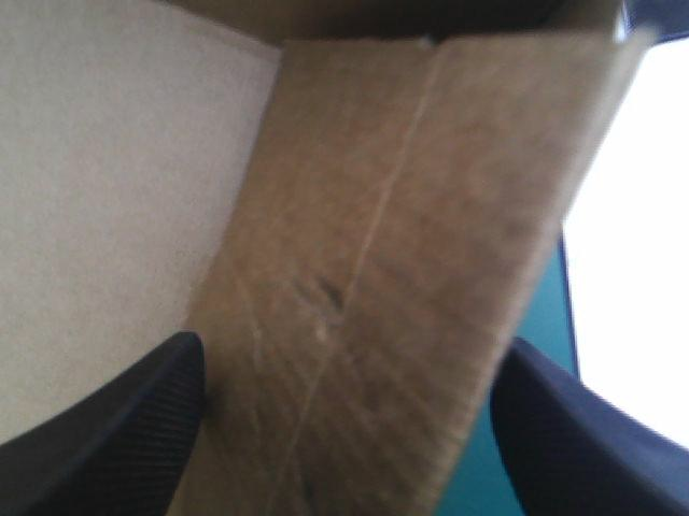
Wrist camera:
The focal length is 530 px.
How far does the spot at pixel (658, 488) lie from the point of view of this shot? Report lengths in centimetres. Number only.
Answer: 6.6
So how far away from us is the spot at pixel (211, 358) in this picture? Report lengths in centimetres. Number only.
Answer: 15.4
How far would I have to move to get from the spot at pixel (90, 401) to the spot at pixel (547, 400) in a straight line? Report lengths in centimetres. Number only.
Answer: 7.7
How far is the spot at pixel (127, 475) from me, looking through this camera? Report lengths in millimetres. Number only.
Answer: 83
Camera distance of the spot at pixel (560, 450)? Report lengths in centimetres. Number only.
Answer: 8.9
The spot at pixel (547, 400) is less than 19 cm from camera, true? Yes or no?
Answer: Yes.
